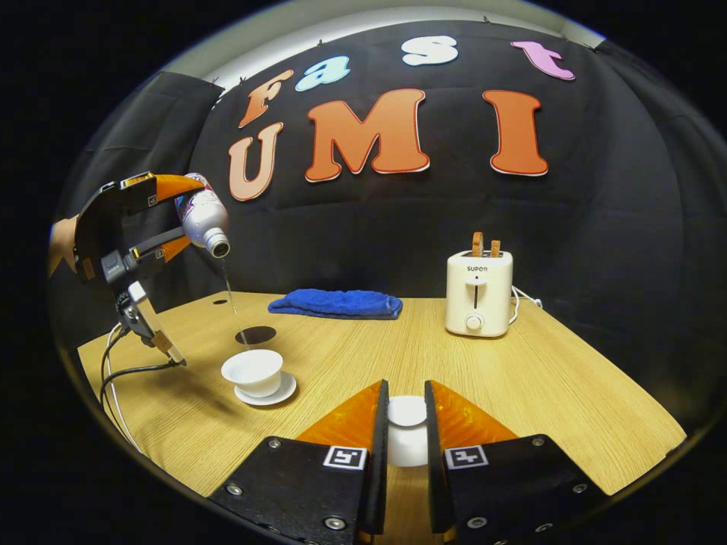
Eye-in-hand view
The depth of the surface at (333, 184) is 582mm.
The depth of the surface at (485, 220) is 497mm.
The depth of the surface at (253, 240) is 707mm.
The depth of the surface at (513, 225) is 477mm.
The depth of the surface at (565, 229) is 432mm.
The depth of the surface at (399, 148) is 509mm.
